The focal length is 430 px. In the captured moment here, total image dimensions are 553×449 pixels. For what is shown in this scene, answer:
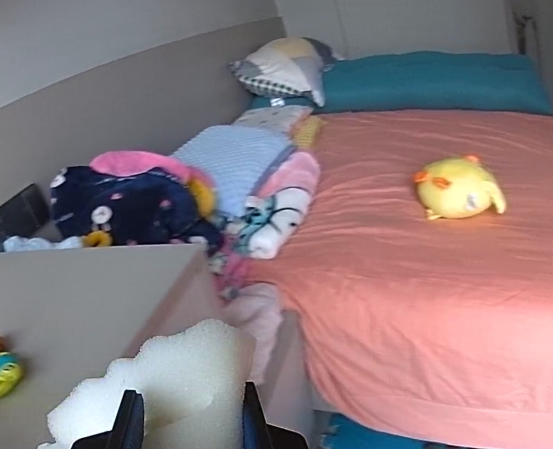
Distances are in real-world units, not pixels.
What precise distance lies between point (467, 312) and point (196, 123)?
111.0 centimetres

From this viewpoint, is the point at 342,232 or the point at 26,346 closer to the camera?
the point at 26,346

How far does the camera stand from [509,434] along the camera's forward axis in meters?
0.790

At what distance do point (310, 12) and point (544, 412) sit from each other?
263.8cm

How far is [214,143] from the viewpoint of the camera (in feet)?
3.730

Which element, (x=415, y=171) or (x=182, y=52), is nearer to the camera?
(x=415, y=171)

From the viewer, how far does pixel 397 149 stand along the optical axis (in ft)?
4.551

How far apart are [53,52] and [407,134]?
3.883 ft

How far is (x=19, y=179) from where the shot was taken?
0.751 m

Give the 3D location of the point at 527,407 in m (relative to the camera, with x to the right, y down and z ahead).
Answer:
(0.565, 0.353, 0.744)

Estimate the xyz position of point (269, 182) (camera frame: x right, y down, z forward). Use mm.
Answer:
(-16, -104, 1069)

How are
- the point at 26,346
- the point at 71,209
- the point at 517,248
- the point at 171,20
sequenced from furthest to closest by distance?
the point at 171,20 > the point at 517,248 > the point at 71,209 > the point at 26,346

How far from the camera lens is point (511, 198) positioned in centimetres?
99.1

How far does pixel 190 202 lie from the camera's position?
72.6cm

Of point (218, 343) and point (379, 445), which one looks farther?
point (379, 445)

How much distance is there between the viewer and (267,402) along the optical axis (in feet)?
2.204

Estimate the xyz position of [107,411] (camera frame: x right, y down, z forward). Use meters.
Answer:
(-0.053, 0.060, 0.120)

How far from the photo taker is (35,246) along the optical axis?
2.273ft

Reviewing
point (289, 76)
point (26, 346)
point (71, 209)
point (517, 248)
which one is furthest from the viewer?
point (289, 76)

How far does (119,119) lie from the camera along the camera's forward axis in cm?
107.7

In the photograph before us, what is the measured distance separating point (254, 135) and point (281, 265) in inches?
18.45

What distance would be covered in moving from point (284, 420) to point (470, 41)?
2726 millimetres

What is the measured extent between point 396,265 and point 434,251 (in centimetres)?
9.5
